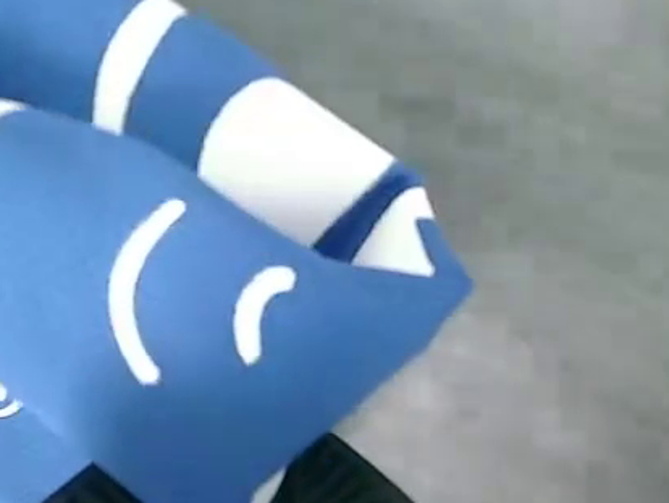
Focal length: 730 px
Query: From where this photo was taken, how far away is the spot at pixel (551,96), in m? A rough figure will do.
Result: About 0.15 meters.
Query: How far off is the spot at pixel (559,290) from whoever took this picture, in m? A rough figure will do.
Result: 0.16 meters.
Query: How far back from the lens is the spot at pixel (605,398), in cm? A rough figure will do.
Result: Close to 17 centimeters.
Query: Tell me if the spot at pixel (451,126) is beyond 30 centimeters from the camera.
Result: no
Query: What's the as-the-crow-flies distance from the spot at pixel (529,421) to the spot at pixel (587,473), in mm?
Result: Close to 21 millimeters.
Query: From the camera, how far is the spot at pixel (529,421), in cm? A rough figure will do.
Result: Maybe 17 centimeters.
